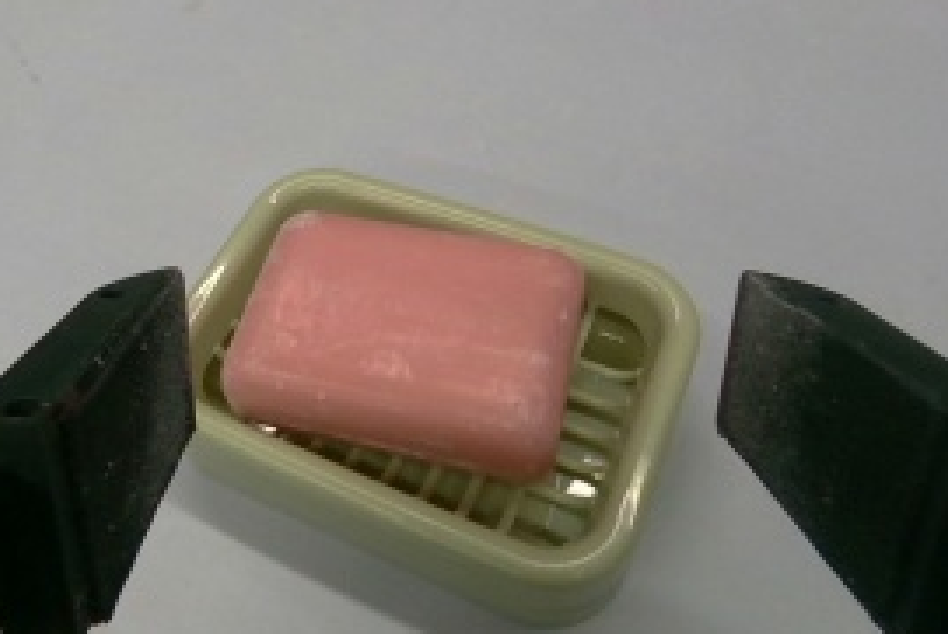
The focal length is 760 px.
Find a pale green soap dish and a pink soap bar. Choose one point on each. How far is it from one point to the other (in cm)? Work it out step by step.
Pale green soap dish: at (522, 544), depth ≈ 15.7 cm
Pink soap bar: at (404, 348), depth ≈ 16.6 cm
Difference in the image plane ≈ 4.7 cm
Depth difference = 16.6 − 15.7 = 0.9 cm
Distance = √(difference in the image plane² + depth difference²) = √(4.7² + 0.9²) = 4.8 cm
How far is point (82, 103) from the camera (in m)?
0.29
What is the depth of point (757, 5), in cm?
28.1
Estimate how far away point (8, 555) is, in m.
0.07
